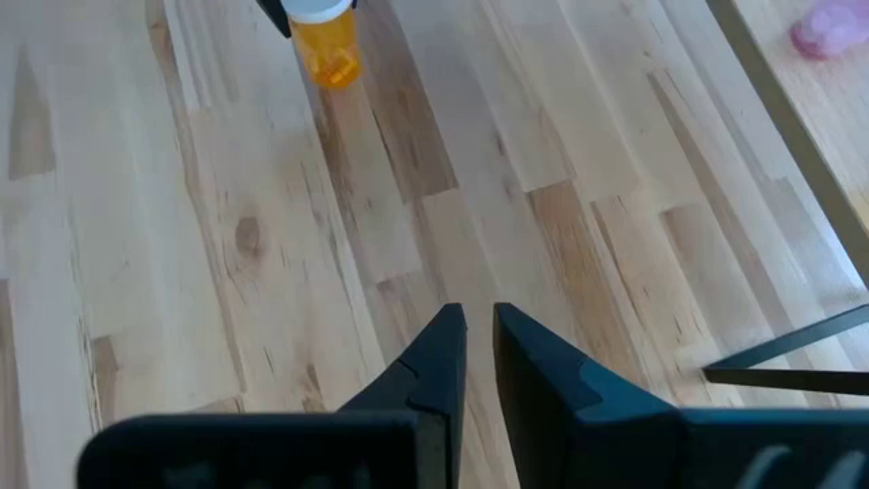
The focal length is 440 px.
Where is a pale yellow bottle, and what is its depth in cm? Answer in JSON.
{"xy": [321, 25], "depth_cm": 27.6}
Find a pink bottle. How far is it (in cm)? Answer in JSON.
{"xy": [831, 29], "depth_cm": 18.2}
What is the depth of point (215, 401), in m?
0.278
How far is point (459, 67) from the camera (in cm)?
34.9
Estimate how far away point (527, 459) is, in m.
0.079
